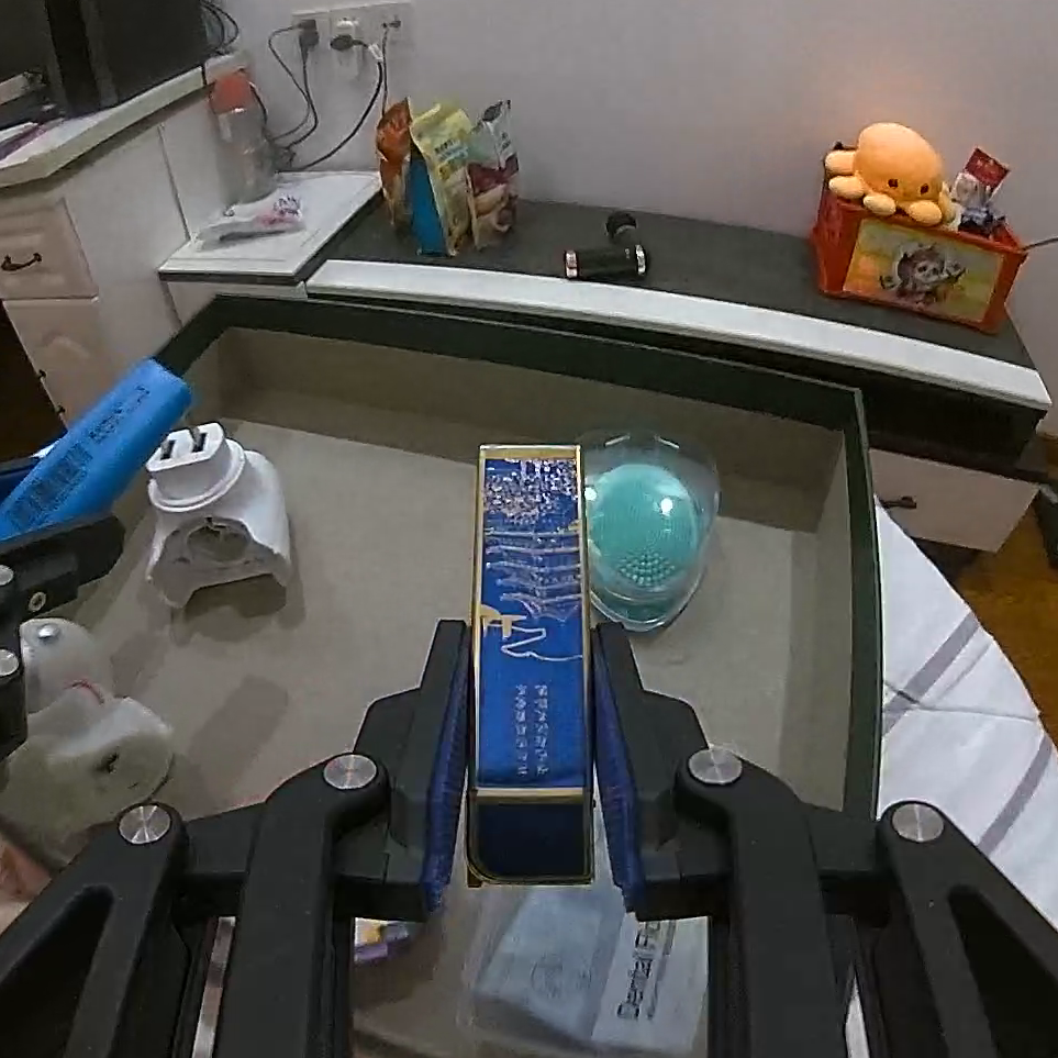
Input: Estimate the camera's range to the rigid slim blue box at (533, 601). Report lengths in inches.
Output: I'd say 4.3 inches.
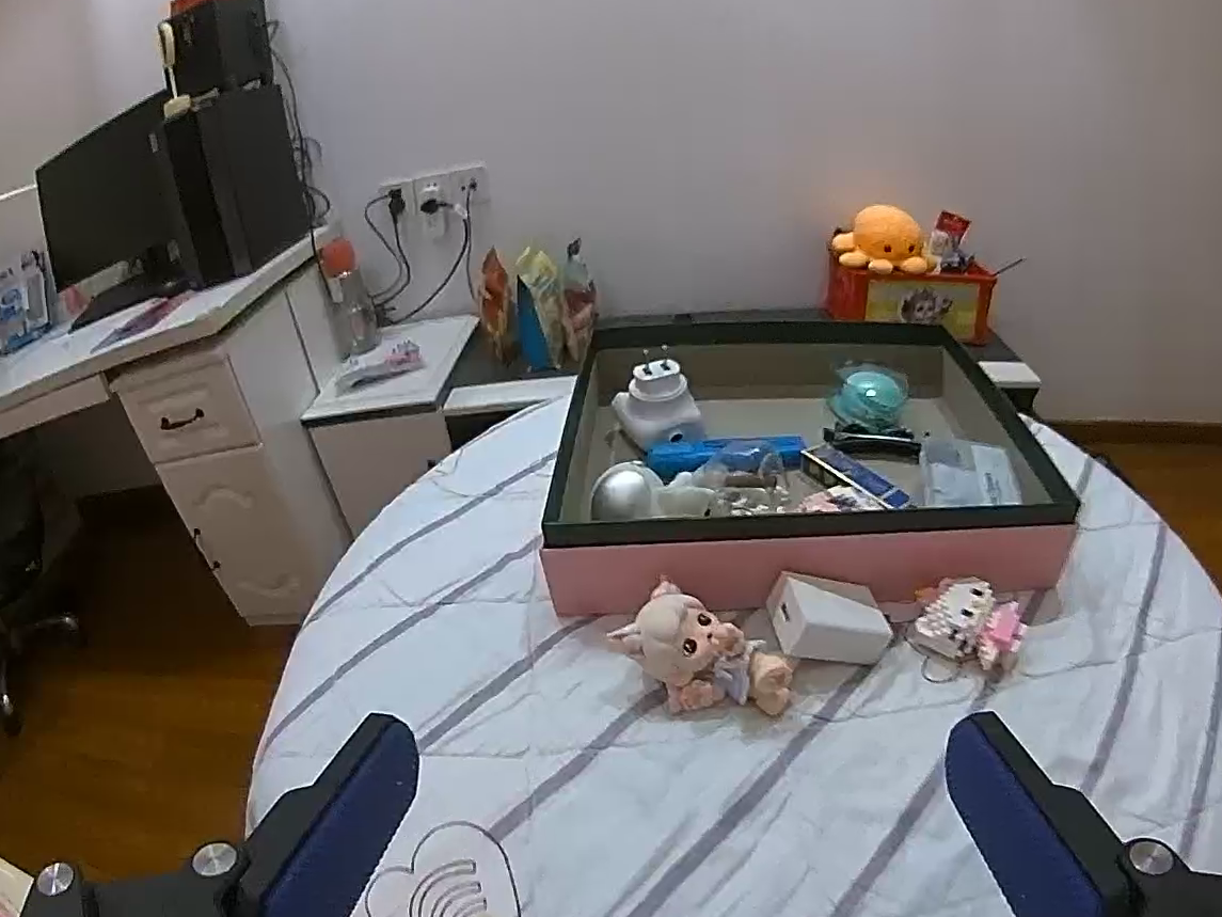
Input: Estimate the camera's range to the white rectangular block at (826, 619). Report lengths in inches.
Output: I'd say 11.3 inches.
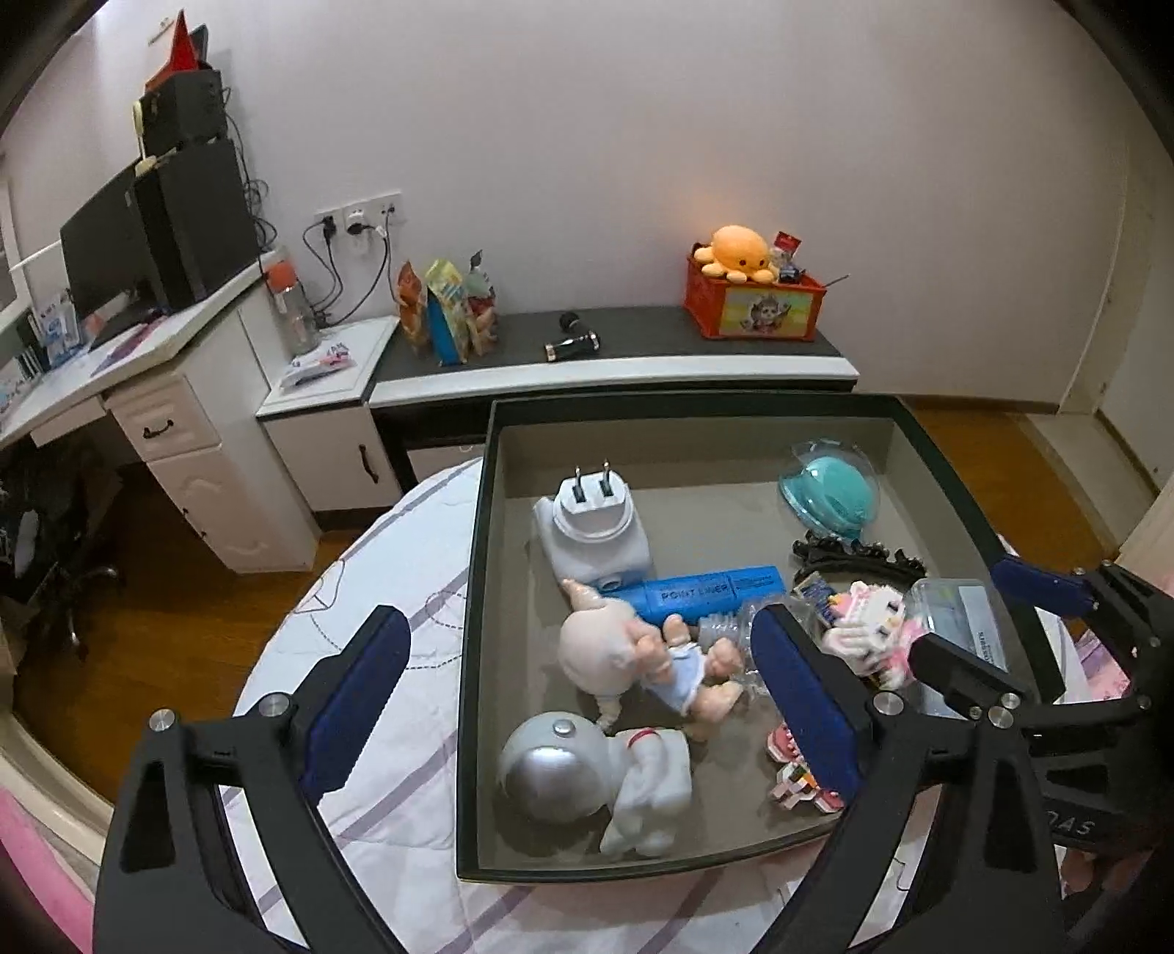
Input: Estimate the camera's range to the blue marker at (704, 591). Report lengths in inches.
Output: I'd say 8.2 inches.
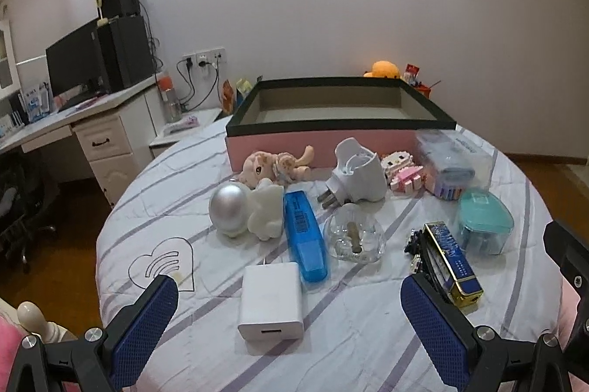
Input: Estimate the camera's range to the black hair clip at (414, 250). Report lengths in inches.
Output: I'd say 7.7 inches.
